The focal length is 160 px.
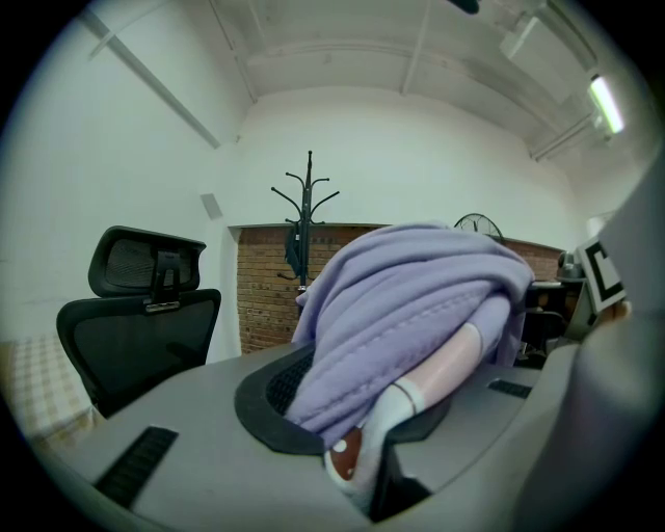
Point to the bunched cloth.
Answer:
(416,302)

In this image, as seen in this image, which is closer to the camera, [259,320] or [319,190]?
[319,190]

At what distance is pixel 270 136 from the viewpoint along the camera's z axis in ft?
3.880

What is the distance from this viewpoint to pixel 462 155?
1.070 metres

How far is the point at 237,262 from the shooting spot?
131.3 cm

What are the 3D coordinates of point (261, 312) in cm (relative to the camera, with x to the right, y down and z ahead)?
(-64.3, 42.8, 127.6)

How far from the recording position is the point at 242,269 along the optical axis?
4.285ft

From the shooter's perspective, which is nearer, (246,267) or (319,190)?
(319,190)

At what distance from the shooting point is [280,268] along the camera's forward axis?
1.284 meters

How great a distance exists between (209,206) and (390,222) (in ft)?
4.739

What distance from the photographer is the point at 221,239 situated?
1.133 metres

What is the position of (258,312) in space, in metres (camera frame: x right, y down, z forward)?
(-0.674, 0.431, 1.277)

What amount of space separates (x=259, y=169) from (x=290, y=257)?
0.957 meters

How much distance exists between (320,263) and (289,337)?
69.4 cm

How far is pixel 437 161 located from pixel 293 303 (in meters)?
1.766

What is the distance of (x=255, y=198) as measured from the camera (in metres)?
1.164

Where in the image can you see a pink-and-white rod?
(457,365)

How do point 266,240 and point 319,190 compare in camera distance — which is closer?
point 319,190

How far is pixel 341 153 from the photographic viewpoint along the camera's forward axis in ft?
3.745
